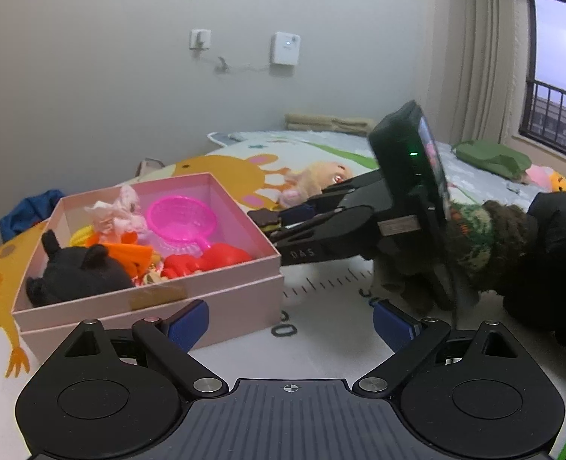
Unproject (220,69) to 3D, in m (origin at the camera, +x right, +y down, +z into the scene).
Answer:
(-0.264, -0.674, 1.020)

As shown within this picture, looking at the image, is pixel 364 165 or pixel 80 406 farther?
pixel 364 165

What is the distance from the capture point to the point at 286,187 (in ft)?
1.488

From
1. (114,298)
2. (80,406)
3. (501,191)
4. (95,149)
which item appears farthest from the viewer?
(95,149)

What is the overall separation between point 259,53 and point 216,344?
3.999 feet

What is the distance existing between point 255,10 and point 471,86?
1.829 meters

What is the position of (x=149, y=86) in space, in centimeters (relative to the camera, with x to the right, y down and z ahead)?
(-52.9, -56.7, 91.7)

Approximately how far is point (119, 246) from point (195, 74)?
1037 millimetres

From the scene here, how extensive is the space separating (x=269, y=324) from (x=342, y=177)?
22.5 centimetres

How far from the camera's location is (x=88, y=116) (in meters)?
0.835

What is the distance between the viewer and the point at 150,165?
86.9cm

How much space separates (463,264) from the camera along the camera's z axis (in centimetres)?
19.0

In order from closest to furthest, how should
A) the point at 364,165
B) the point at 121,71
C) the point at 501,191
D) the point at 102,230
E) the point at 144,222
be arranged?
the point at 102,230, the point at 144,222, the point at 364,165, the point at 501,191, the point at 121,71

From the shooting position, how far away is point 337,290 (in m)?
0.264

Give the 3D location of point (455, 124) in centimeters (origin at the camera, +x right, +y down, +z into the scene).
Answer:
(141.7, -88.2, 187.9)

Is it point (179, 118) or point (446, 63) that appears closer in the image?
point (179, 118)

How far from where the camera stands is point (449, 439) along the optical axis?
0.120 ft

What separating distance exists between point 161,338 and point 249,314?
0.123 m

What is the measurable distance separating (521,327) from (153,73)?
1263 mm

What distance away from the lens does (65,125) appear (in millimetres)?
794

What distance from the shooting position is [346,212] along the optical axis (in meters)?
0.212

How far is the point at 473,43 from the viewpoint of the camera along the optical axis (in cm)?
154.0

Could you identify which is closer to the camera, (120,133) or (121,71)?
(121,71)
